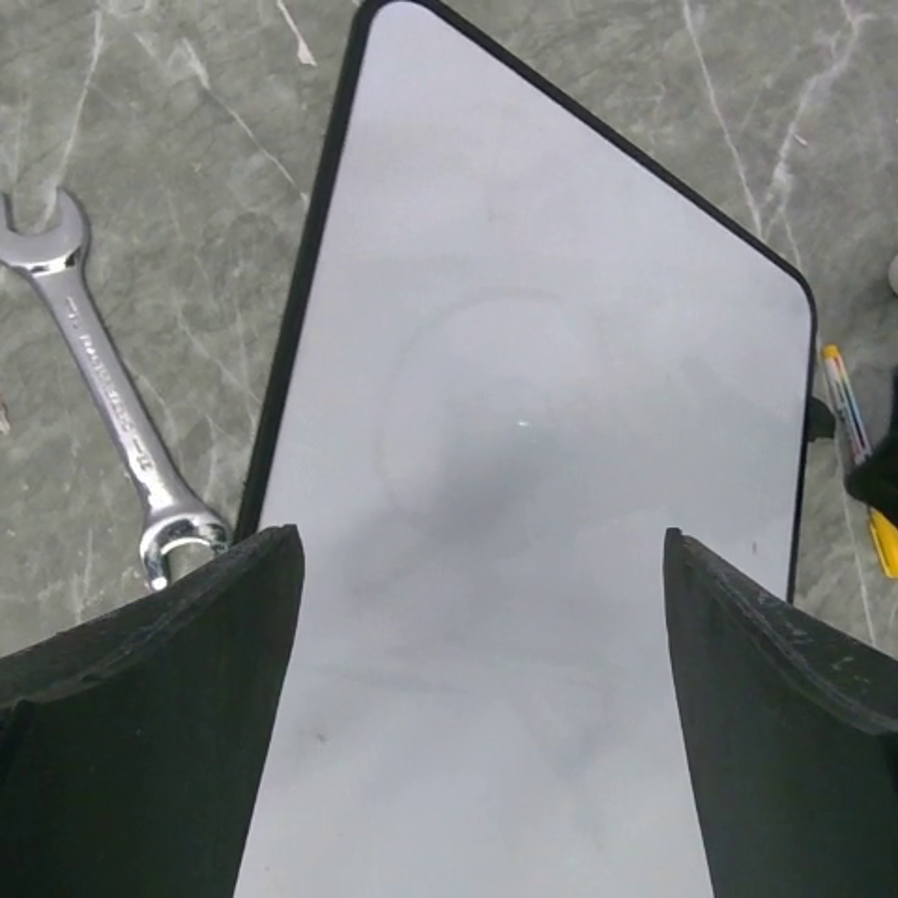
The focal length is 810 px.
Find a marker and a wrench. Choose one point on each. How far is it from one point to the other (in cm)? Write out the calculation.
Marker: at (882, 532), depth ≈ 46.4 cm
Wrench: at (45, 257), depth ≈ 40.3 cm
Difference across the image ≈ 47.0 cm
Depth difference = 46.4 − 40.3 = 6.1 cm
Distance = √(difference across the image² + depth difference²) = √(47.0² + 6.1²) = 47.4 cm
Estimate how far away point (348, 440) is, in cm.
25.3
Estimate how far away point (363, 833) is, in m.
0.25
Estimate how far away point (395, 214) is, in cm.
26.7
